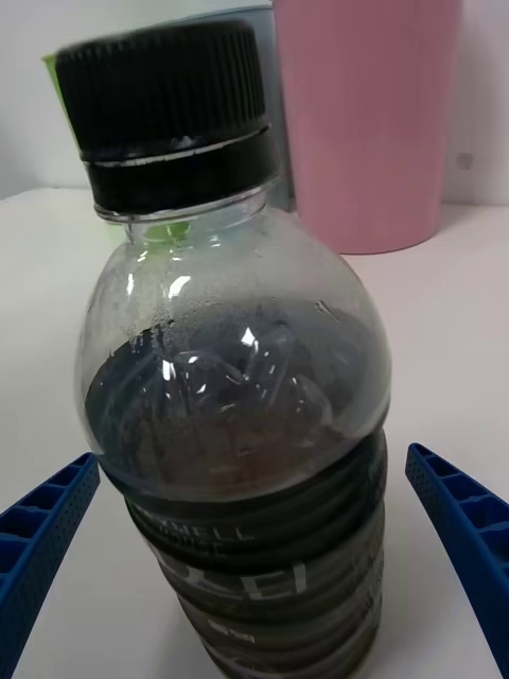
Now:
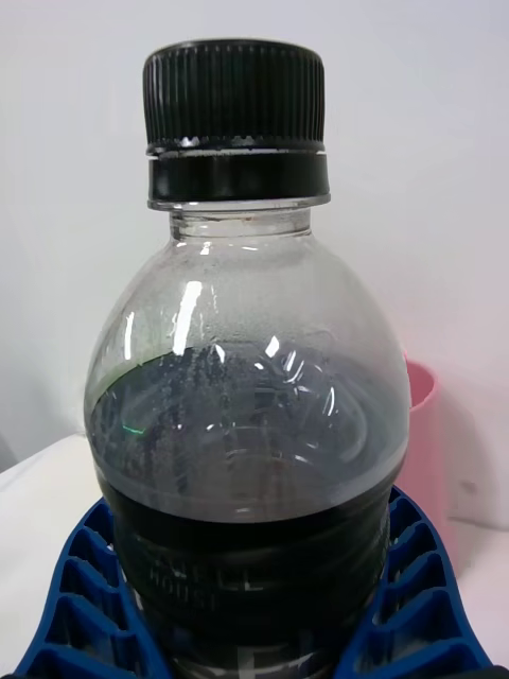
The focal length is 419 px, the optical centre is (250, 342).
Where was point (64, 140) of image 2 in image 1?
out of view
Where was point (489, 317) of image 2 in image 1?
out of view
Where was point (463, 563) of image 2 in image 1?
[446, 225]
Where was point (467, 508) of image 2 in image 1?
[456, 188]
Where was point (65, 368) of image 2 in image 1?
[19, 96]
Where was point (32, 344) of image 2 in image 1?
out of view
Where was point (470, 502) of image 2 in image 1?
[461, 179]
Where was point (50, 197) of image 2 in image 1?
out of view
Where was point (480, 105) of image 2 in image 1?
out of view
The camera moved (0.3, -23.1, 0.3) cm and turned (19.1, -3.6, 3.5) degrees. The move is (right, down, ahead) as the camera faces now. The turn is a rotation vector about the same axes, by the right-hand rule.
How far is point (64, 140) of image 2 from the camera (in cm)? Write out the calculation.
Same point in image 1: out of view, so can't triangulate
Estimated depth ≈ 69.4 cm
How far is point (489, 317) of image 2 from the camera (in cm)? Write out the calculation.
Same point in image 1: out of view, so can't triangulate
Estimated depth ≈ 41.5 cm
